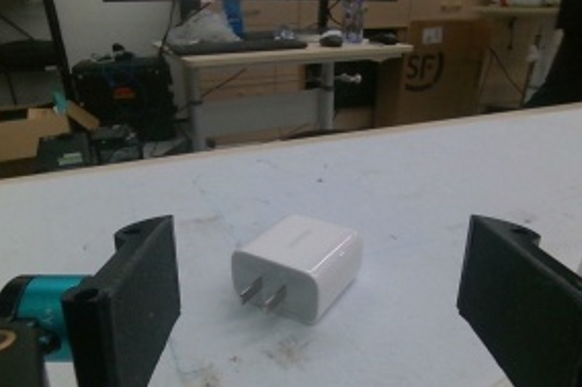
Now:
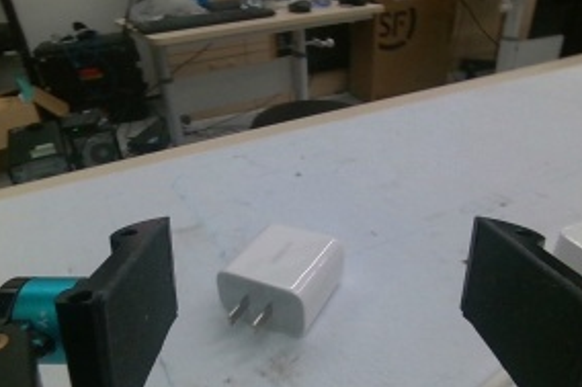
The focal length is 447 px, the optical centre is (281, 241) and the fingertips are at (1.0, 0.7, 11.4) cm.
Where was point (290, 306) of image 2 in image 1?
[304, 290]
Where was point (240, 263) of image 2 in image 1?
[257, 245]
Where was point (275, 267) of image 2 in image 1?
[292, 251]
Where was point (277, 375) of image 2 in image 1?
[285, 358]
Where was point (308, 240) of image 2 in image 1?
[327, 230]
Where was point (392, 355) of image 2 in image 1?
[407, 349]
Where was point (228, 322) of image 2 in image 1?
[239, 302]
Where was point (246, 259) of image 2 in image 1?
[263, 241]
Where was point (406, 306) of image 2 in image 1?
[424, 305]
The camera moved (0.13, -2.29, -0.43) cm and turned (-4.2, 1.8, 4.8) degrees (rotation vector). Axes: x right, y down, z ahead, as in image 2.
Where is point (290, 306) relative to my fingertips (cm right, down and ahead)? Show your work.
Match in image 1: (304, 290)
Lens distortion: small
Corrected for the turn = (304, 290) rotated by (4.2, -1.8, -4.8) degrees = (292, 256)
Parallax in y = 256 − 306 = -50 px
Pixels from centre = 256 − 241 = 15 px
Depth = (focal length × move down − pixels from centre × move ahead) ÷ parallax = (447 × (-2.29) − 15 × (-0.43)) ÷ (-50) = (-1023.63 − (-6.45)) ÷ (-50) = -1017.18 ÷ (-50) = 20.3 cm
Right of the camera = (x − centre x) × depth ÷ focal length = (290 − 281) × 20.3 ÷ 447 = 0.4 cm
Down from the camera = (y − centre y) × depth ÷ focal length = (306 − 241) × 20.3 ÷ 447 = 3.0 cm
Offset = (right, down, depth) − fingertips = (0.4, 3.0, 20.3) − (1.0, 0.7, 11.4) = (-0.6, 2.3, 8.9) cm
Between the fingers? no
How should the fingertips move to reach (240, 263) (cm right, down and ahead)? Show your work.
Match in image 1: (257, 245)
Lens distortion: small
Corrected for the turn = (257, 245) rotated by (4.2, -1.8, -4.8) degrees = (242, 215)
Parallax in y = 215 − 263 = -48 px
Pixels from centre = 215 − 241 = -26 px
Depth = (focal length × move down − pixels from centre × move ahead) ÷ parallax = (447 × (-2.29) − (-26) × (-0.43)) ÷ (-48) = (-1023.63 − 11.18) ÷ (-48) = -1034.81 ÷ (-48) = 21.6 cm
Right of the camera = (x − centre x) × depth ÷ focal length = (240 − 281) × 21.6 ÷ 447 = -2.0 cm
Down from the camera = (y − centre y) × depth ÷ focal length = (263 − 241) × 21.6 ÷ 447 = 1.1 cm
Offset = (right, down, depth) − fingertips = (-2.0, 1.1, 21.6) − (1.0, 0.7, 11.4) = (-3.0, 0.4, 10.2) cm
Between the fingers? no
